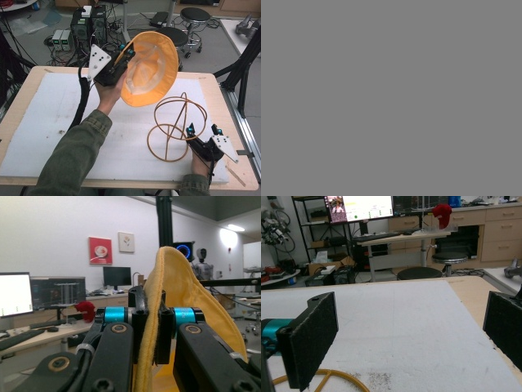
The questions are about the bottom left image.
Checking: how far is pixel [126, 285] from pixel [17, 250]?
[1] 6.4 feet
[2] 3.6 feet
[1]
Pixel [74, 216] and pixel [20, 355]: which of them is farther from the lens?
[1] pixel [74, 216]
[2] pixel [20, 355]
[1]
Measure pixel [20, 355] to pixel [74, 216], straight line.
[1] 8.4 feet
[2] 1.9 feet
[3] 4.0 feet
[1]
